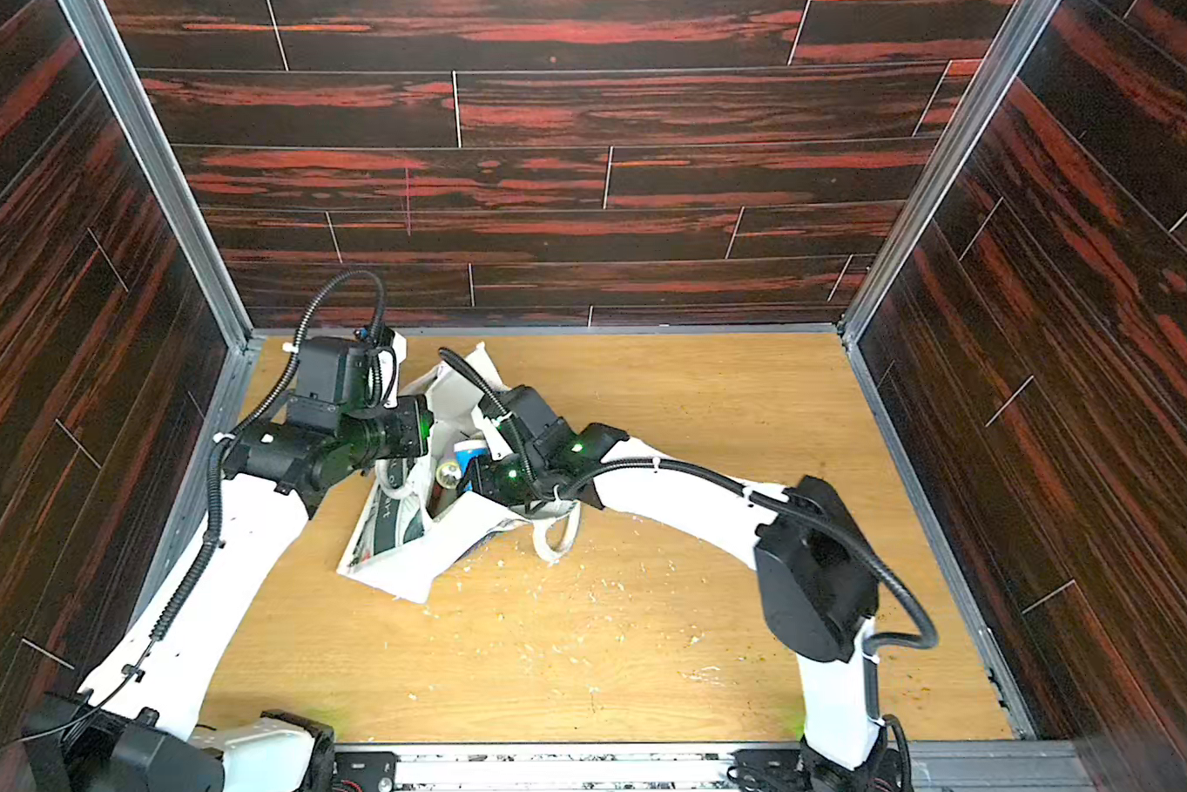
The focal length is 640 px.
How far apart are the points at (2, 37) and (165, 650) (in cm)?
70.4
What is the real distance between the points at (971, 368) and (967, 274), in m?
0.140
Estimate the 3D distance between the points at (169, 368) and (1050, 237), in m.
1.245
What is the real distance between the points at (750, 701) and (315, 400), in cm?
66.0
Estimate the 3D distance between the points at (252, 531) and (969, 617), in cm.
98.9
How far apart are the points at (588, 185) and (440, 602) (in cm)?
66.1
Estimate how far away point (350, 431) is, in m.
0.608
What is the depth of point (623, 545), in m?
0.948
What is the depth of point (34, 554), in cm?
73.1
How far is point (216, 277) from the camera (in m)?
1.121
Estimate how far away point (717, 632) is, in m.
0.868
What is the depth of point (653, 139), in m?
0.931
